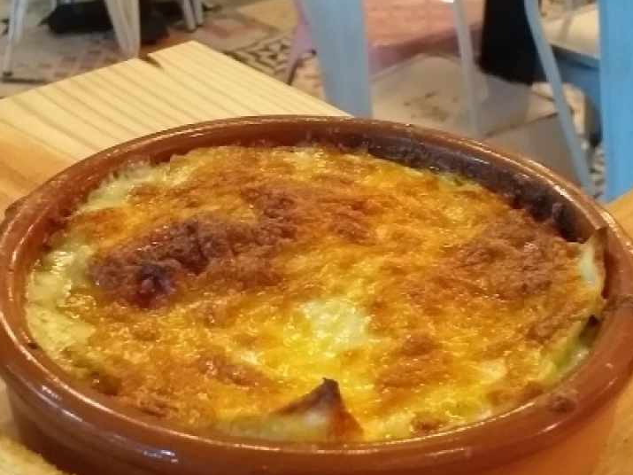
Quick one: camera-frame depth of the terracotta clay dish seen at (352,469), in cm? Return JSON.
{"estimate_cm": 42.4}
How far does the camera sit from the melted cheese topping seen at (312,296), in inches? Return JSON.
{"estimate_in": 18.3}
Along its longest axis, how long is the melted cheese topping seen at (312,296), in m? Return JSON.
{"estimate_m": 0.141}
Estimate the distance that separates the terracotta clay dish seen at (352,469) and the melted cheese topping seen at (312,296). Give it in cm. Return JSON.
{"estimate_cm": 5.5}
